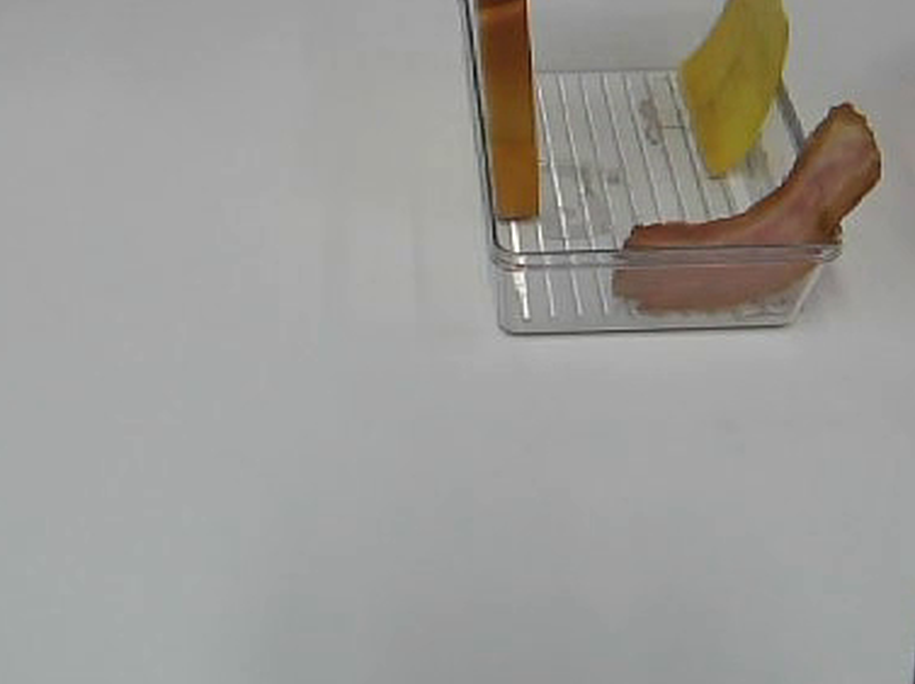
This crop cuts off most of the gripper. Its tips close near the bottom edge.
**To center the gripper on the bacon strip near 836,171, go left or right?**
right

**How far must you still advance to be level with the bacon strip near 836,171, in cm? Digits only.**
34.4

